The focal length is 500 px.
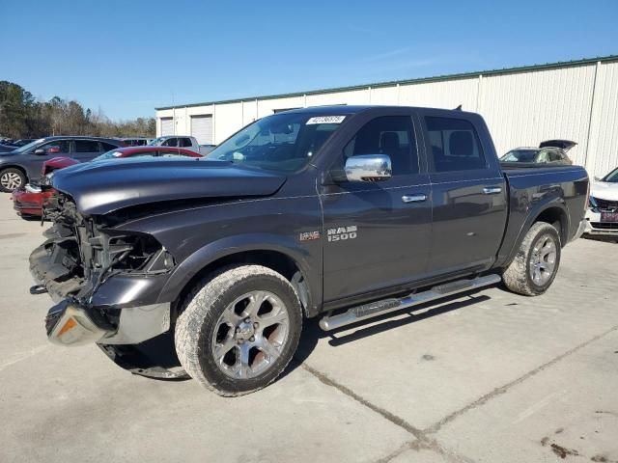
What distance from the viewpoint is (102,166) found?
10.8 ft

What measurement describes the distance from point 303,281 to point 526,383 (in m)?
1.73

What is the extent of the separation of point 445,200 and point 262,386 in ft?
7.20

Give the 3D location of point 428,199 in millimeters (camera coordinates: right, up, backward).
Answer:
(990, 269, -4180)

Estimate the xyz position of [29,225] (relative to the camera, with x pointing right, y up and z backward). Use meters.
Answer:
(-5.42, 0.12, -9.77)

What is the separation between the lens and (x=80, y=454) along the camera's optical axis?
2688 millimetres

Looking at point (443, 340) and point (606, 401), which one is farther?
point (443, 340)

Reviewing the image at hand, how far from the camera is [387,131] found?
4.12 metres

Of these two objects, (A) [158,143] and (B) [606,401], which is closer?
(B) [606,401]

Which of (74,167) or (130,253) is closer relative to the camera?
(130,253)

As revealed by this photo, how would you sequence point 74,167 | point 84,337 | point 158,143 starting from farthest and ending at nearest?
1. point 158,143
2. point 74,167
3. point 84,337

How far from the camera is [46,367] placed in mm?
3699

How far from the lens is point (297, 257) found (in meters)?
3.43

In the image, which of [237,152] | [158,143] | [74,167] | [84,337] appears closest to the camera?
[84,337]

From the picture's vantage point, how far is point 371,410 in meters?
3.17

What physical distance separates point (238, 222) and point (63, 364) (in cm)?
184

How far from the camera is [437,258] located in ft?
14.4

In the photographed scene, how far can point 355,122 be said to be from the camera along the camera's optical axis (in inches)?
154

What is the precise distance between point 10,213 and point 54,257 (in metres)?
8.74

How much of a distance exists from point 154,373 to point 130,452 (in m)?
0.56

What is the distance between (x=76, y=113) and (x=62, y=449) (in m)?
72.6

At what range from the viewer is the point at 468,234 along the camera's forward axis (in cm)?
459

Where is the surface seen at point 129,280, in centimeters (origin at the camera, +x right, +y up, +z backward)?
(-103, -28, -289)
